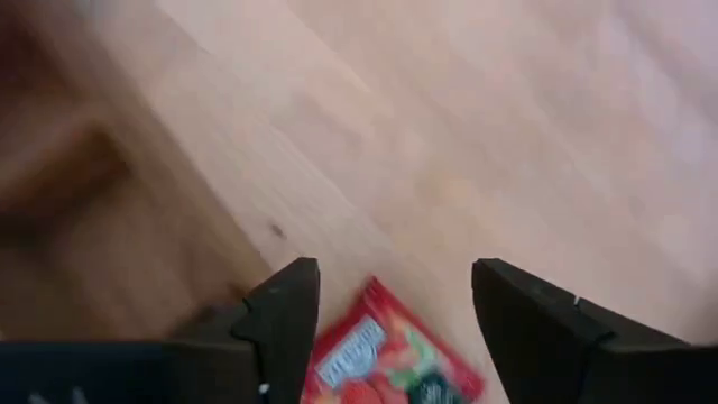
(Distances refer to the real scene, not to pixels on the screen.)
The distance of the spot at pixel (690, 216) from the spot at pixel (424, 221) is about 5 inches.
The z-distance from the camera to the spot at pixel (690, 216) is 7 inches.
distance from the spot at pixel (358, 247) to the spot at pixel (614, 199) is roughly 5 inches
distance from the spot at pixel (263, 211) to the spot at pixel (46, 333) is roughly 4 inches
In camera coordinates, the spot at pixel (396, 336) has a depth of 6 inches.
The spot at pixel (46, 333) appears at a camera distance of 6 inches.
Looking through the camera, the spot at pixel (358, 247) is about 7 inches away.
